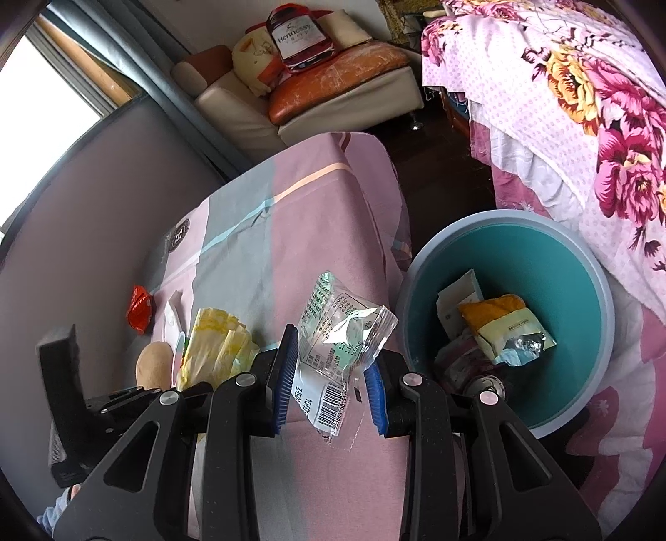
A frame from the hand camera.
Prompt: Work out how far pixel (249, 383) is from the camera's viewpoint. Use inches.
Response: Close to 3.0 inches.

Prompt: Let me know the depth of pixel (145, 157). Use inches.
Response: Close to 28.2 inches.

Prompt: Pixel (336, 394) — depth, in inches?
Response: It's 4.1 inches away.

Prompt: What distance separates pixel (277, 373) from the camera, in inches?
Response: Close to 3.2 inches.

Prompt: depth from camera for pixel (526, 319)
Use inches.
Response: Estimated at 9.8 inches.

